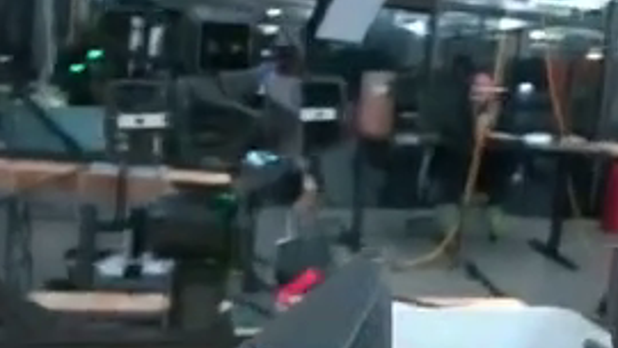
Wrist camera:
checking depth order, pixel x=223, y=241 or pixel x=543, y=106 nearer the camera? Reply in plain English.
Pixel x=223, y=241 is in front.

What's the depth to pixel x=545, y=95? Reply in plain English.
Somewhere near 4.17 m.

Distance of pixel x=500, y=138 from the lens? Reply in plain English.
Estimated at 4.05 m.

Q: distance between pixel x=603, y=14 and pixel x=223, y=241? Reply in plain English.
roughly 4.03 m

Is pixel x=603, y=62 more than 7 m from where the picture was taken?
No

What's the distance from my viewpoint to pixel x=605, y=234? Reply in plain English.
The depth is 4.23 m.

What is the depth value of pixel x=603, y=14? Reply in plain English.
Looks like 4.17 m.

